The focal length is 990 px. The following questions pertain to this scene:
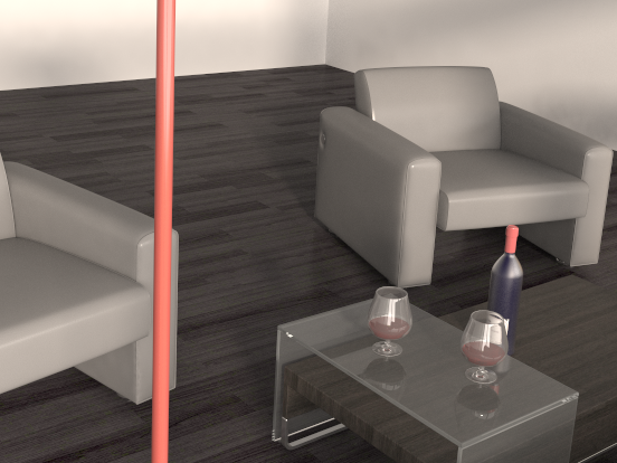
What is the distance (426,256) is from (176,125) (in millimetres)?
2636

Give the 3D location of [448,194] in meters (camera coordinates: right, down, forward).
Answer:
(0.51, -0.14, 3.60)

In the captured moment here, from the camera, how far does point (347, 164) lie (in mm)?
4000

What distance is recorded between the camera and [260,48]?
764cm

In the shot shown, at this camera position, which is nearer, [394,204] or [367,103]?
[394,204]

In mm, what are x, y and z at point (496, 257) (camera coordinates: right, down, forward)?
(791, 110, 4139)

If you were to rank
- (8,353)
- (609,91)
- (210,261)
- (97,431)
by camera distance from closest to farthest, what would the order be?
(8,353) → (97,431) → (210,261) → (609,91)

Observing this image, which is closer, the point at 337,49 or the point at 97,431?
the point at 97,431

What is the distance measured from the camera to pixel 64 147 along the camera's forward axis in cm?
536

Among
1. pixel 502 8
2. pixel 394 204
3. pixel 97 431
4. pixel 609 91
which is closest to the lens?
pixel 97 431

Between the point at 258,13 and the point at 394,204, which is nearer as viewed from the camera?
the point at 394,204

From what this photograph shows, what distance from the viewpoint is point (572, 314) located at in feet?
9.93

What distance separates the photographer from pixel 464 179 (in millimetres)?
3735

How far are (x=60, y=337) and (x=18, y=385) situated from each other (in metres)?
0.15

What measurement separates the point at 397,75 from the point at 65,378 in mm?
1934

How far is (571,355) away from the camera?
277cm

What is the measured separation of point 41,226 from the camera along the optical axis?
299cm

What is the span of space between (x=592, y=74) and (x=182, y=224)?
2963 millimetres

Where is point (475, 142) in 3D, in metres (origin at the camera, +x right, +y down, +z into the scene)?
(0.74, -0.39, 4.31)

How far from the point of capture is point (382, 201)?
12.2 ft

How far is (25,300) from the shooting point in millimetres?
2547

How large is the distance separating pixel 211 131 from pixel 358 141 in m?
2.11

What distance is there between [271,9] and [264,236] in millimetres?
3767
